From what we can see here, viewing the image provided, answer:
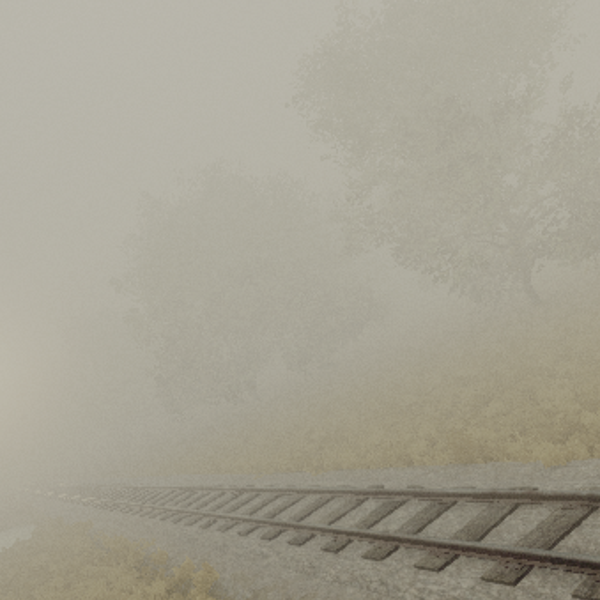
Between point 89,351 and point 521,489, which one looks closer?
point 521,489

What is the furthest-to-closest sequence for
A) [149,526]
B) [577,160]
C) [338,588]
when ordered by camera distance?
[577,160], [149,526], [338,588]

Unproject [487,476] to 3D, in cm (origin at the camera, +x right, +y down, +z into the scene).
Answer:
(353, 351, 1144)

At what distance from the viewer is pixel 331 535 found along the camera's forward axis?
1087 centimetres

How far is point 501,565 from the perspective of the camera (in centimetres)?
769

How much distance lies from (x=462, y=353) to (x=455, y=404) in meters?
6.94

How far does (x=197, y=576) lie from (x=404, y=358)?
900 inches

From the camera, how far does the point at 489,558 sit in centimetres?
796

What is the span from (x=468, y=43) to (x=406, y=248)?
9127 millimetres

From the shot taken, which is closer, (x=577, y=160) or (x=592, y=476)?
(x=592, y=476)

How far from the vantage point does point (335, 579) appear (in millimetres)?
9422

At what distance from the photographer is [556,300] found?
2919 cm

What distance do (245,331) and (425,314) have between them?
19.7 metres

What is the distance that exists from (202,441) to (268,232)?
16.0 meters

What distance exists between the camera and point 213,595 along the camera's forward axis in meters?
11.2

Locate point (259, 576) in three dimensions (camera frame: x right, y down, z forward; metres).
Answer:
(-0.82, 5.59, 10.83)

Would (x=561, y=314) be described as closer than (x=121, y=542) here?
No

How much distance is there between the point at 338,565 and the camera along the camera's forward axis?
9686 mm

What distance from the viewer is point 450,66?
28.9 meters

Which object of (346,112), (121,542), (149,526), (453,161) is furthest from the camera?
(346,112)
